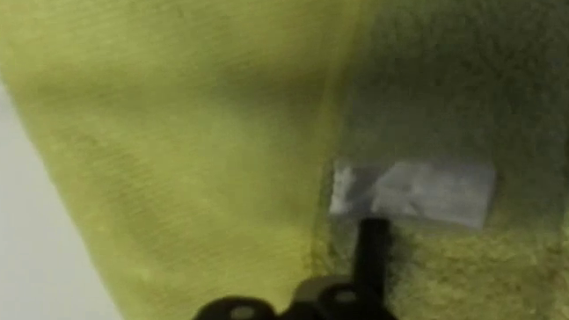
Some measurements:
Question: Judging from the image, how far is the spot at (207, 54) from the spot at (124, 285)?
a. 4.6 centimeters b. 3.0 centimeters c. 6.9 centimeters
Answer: c

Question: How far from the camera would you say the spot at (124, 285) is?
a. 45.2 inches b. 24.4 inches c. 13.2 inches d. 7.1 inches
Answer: d

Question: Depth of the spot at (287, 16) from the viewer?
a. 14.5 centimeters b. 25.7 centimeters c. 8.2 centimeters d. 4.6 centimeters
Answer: a

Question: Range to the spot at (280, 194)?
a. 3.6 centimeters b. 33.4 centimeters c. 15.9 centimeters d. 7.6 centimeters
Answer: c

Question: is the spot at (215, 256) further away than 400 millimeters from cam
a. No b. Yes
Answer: a

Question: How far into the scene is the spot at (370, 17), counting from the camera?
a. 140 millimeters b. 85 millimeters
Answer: a

